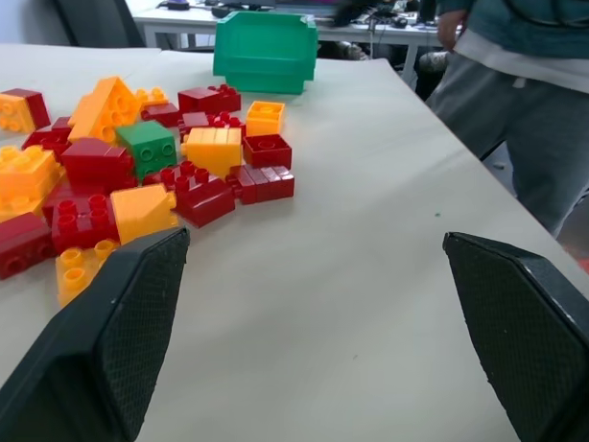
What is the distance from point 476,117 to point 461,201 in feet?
2.25

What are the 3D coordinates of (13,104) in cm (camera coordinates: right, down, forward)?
(-25.4, -10.6, 33.5)

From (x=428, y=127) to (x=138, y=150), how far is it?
0.31m

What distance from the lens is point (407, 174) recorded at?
12.92 inches

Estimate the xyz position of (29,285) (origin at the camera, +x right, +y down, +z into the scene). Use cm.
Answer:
(-14.1, 3.4, 19.7)

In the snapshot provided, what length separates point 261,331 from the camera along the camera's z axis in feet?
0.59

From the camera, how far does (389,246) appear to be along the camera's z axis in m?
0.24

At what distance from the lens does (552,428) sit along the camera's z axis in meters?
0.06

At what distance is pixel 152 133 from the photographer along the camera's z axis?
284 mm

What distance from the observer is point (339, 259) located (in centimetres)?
22.9

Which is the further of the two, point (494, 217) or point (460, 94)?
point (460, 94)

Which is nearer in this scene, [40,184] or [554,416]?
[554,416]

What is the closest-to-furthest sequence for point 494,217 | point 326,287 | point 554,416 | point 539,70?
point 554,416
point 326,287
point 494,217
point 539,70

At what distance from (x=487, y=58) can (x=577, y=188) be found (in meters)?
0.34

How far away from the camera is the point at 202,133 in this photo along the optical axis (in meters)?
0.29

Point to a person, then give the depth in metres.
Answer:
[522,102], 0.805 metres

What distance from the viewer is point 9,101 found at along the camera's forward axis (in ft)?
1.10

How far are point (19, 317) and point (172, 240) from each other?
0.14 m
